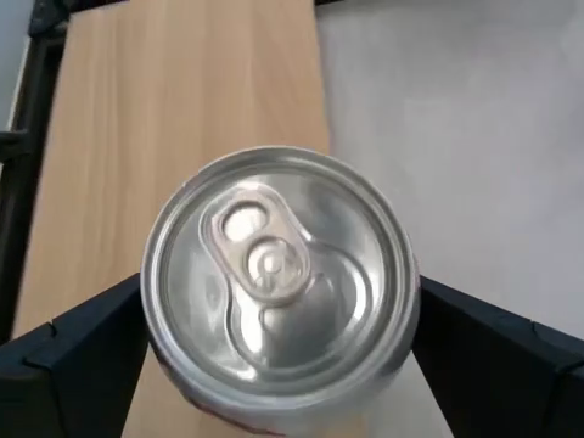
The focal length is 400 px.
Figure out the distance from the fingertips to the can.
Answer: Approximately 0.026m.
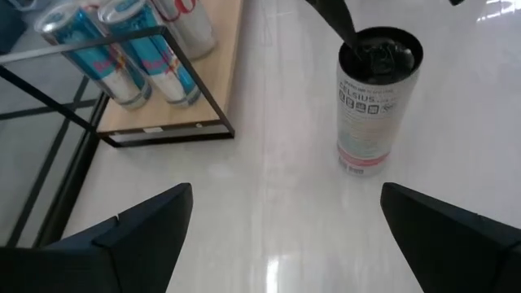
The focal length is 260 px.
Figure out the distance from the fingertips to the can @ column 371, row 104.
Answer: Approximately 0.127m.
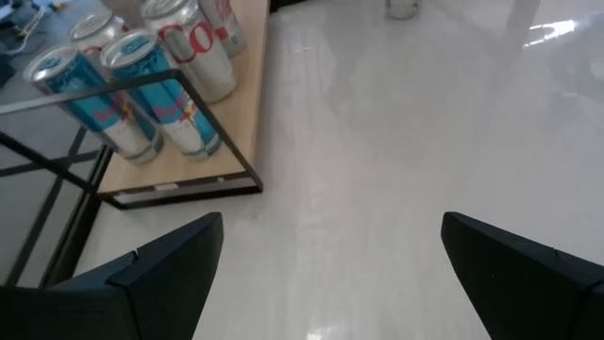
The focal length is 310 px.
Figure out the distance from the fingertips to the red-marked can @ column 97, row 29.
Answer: Approximately 0.364m.
